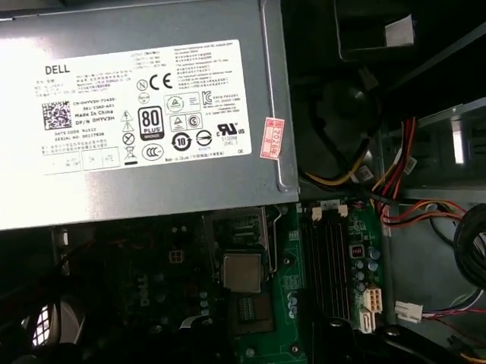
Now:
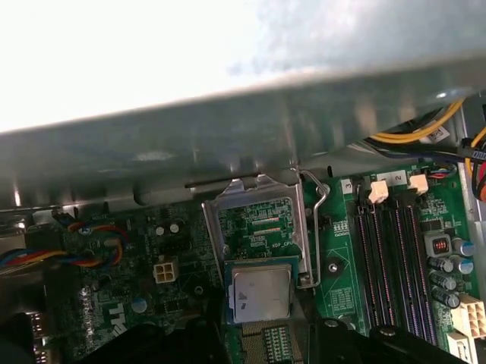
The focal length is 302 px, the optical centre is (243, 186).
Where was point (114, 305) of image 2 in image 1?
[141, 275]
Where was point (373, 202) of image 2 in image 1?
[313, 220]
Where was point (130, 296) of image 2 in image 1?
[152, 270]
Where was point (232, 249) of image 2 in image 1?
[220, 245]
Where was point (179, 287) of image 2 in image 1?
[185, 266]
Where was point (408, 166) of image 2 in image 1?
[342, 197]
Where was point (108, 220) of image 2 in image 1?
[140, 222]
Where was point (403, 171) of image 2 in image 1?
[338, 200]
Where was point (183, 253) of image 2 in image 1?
[188, 245]
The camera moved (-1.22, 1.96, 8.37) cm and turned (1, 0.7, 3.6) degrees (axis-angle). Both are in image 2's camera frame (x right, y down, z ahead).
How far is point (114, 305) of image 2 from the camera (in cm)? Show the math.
Same point in image 1: (141, 275)
Lens distortion: small
With the camera's turn undone = (141, 275) rotated by (-1, -0.7, -3.6) degrees = (142, 288)
Shift in x = 142 - 114 = 28 px
Pixels from centre = 142 - 243 = -101 px
Depth = (focal length × move right - pixels from centre × move ahead) / shift = (302 × (-1.22) - (-101) × 8.37) / 28 = (-368.44 - (-845.37)) / 28 = 476.93 / 28 = 17.0 cm
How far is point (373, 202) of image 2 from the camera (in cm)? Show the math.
Same point in image 1: (313, 220)
Lens distortion: small
With the camera's turn undone = (313, 220) rotated by (-1, -0.7, -3.6) degrees = (311, 221)
Shift in x = 311 - 373 = -62 px
Pixels from centre = 311 - 243 = 68 px
Depth = (focal length × move right - pixels from centre × move ahead) / shift = (302 × (-1.22) - 68 × 8.37) / (-62) = (-368.44 - 569.16) / (-62) = -937.6 / (-62) = 15.1 cm
